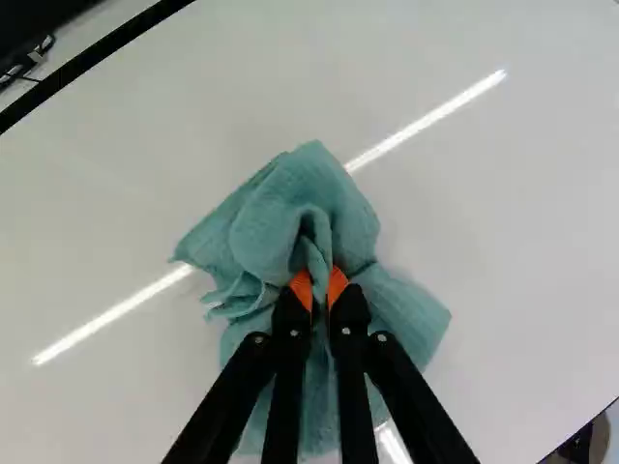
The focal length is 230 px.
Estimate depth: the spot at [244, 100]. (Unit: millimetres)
253 millimetres
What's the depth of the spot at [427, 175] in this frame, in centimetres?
21.7 centimetres
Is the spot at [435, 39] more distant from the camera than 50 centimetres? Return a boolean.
false
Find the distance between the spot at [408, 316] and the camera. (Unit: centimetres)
17.0 centimetres
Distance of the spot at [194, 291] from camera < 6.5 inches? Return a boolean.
false
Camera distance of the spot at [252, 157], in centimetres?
23.9 centimetres
